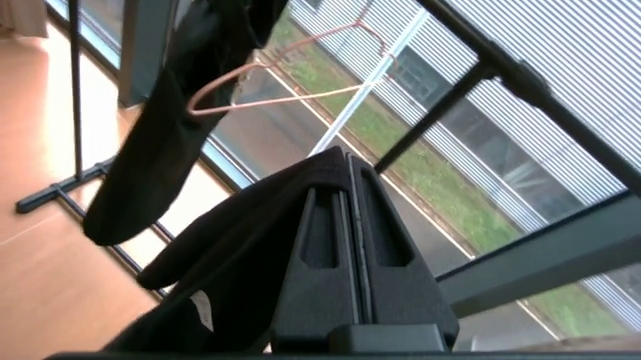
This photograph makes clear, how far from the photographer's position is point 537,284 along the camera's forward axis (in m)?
0.85

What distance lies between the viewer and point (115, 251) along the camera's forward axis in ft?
3.60

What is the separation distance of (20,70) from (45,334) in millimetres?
1047

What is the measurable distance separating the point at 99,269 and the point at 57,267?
0.11 metres

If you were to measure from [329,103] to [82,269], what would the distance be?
96.5cm

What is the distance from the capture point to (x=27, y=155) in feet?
3.72

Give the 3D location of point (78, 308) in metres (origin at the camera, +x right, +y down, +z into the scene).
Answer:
(-0.716, 0.387, 0.964)

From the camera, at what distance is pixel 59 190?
3.651 ft

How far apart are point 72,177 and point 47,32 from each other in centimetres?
78.7

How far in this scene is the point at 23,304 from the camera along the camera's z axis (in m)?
0.91

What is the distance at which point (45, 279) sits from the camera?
966mm

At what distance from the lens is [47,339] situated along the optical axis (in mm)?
894

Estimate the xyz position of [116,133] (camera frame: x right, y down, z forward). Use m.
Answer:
(-0.835, -0.188, 1.341)

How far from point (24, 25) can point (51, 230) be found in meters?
0.95

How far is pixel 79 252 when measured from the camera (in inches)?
41.11

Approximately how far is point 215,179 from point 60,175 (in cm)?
54.4

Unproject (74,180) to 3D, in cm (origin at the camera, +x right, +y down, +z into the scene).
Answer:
(-87.1, 0.6, 115.6)

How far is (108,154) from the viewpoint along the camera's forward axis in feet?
4.20
